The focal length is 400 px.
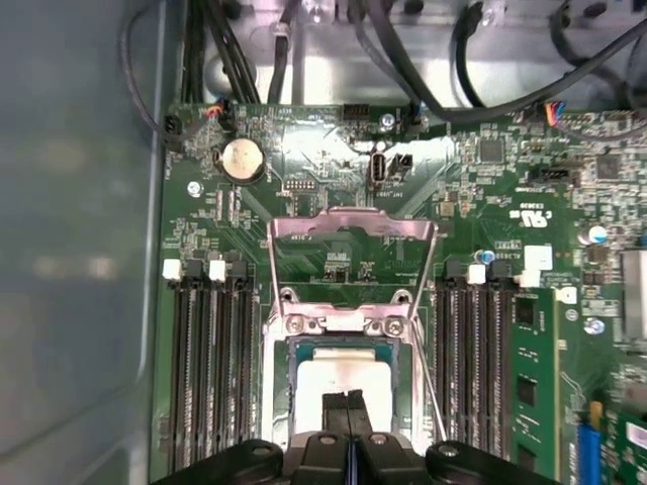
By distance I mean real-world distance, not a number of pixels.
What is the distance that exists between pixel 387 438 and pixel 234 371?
97 mm

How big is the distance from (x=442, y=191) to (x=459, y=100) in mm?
56

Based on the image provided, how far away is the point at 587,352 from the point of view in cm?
19.1

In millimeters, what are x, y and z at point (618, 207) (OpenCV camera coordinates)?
(147, -19, 196)

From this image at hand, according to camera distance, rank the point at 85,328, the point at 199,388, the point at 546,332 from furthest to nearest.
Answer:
the point at 199,388 > the point at 546,332 > the point at 85,328

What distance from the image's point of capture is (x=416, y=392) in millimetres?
188

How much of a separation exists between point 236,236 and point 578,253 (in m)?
0.168

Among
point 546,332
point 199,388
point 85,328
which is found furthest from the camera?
point 199,388

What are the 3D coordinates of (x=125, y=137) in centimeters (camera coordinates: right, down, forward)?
(-8.1, -4.5, 16.6)

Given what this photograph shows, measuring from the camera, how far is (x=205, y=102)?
219 mm

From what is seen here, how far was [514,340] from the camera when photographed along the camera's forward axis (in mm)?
182

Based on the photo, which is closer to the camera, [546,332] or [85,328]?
[85,328]

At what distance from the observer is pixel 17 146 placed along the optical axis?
0.349ft

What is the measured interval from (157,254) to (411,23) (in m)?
0.182

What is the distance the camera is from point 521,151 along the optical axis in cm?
19.9

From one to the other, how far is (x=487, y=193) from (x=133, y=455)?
0.676 feet

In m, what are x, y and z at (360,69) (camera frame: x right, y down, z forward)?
(0.021, -0.096, 0.217)

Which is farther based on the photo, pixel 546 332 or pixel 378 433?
pixel 546 332

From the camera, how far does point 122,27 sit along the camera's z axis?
0.527 feet

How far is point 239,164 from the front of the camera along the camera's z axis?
19.3 cm

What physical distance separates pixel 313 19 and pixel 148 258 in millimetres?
153

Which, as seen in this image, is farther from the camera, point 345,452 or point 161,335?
point 161,335

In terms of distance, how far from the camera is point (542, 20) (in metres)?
0.218
